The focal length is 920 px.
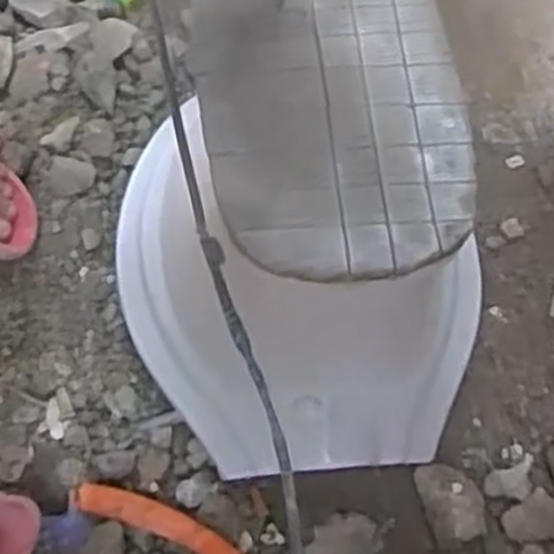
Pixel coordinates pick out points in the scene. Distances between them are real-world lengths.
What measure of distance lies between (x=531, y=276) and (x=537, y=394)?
0.404ft

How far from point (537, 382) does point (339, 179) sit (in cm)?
39.1

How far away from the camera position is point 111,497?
767 millimetres

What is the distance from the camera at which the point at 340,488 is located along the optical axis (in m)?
0.806

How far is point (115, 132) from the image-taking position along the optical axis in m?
0.938

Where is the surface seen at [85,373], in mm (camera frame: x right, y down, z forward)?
(-174, 86, 844)

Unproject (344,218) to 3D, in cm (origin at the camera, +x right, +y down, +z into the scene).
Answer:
(4.0, -3.6, 55.9)

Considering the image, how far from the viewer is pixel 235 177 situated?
0.566 meters

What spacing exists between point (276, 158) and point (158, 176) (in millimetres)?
321

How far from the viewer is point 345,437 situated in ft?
2.502

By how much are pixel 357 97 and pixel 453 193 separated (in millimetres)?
93

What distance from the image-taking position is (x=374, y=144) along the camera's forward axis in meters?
0.587

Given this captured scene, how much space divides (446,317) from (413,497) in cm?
15.4

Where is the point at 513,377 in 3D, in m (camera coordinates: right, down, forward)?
(0.213, 0.087, 0.871)

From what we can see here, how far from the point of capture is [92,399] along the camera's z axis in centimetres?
83.5

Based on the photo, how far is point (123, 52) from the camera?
97.8cm

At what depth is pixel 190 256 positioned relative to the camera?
81.3 centimetres
